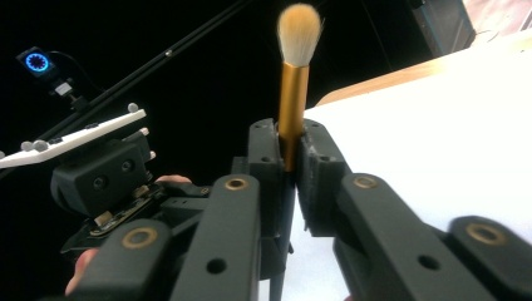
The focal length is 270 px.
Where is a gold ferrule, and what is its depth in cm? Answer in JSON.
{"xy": [294, 80], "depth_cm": 9.7}
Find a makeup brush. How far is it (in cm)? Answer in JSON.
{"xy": [300, 23], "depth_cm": 9.0}
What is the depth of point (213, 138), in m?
1.231
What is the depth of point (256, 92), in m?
1.335
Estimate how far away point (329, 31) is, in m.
1.344
